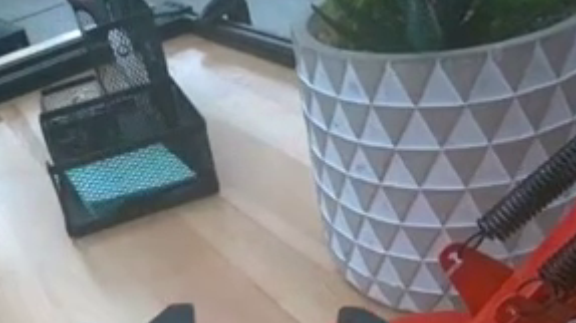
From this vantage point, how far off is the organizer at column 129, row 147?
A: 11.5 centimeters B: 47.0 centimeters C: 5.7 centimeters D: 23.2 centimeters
B: 47.0 centimeters

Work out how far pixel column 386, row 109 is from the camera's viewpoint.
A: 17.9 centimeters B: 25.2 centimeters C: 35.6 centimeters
B: 25.2 centimeters

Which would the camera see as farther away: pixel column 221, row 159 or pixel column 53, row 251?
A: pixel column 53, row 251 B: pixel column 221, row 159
B: pixel column 221, row 159

